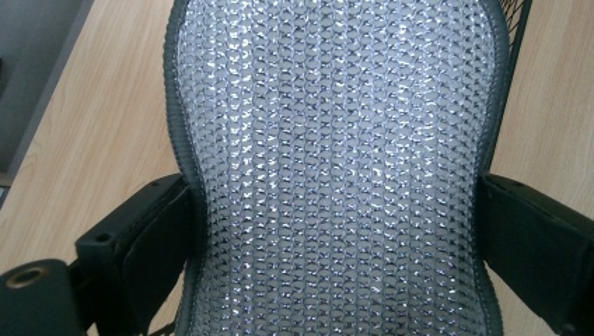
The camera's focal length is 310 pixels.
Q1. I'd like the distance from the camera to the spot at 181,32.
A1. 3.0 inches

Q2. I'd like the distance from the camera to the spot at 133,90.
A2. 13.2 inches

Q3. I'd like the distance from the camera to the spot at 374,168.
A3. 3.0 inches

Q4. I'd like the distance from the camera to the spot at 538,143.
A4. 8.7 inches

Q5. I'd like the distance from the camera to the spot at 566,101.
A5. 8.7 inches

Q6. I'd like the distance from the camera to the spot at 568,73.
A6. 8.8 inches

